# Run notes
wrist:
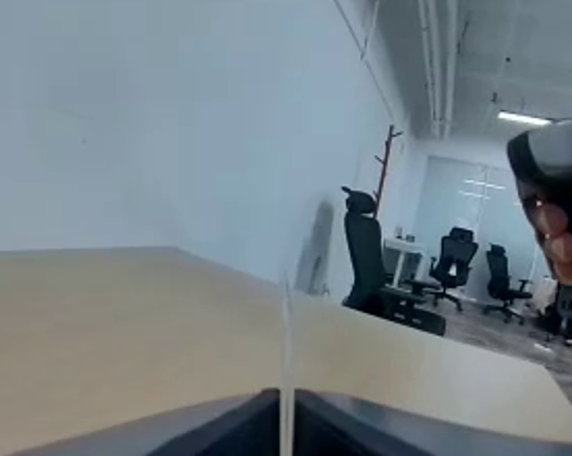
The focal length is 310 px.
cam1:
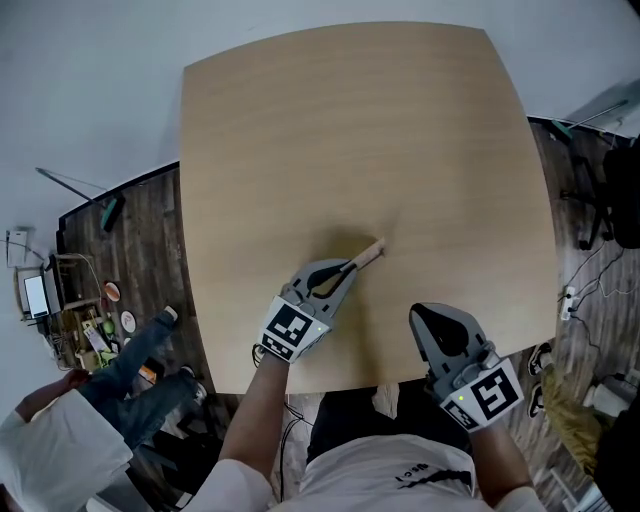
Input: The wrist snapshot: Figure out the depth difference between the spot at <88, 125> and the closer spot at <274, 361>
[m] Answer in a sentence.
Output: It's 0.21 m deeper.
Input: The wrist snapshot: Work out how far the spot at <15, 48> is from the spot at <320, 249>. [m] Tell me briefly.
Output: Around 1.86 m, point to point.
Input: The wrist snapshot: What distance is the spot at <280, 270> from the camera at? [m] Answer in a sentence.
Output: It's 1.63 m away.
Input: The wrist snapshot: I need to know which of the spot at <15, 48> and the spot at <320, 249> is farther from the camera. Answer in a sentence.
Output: The spot at <320, 249> is the more distant one.
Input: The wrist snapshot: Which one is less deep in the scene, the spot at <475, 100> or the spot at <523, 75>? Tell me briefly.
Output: Looks like the spot at <523, 75>.
